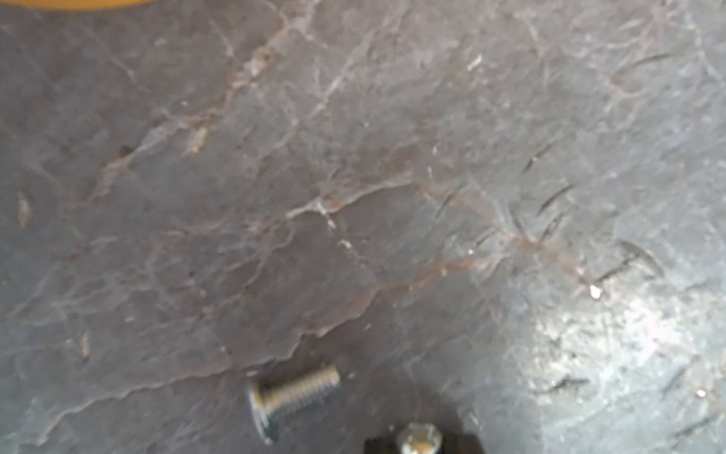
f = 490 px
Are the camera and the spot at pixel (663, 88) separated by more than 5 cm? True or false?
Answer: true
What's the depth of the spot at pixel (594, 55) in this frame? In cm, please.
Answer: 8.1 cm
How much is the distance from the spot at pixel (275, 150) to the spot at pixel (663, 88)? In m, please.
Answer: 0.071 m
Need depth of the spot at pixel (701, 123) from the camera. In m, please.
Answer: 0.083 m
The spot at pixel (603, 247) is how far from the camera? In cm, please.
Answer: 8.8 cm
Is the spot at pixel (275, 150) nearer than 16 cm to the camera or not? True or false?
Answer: true
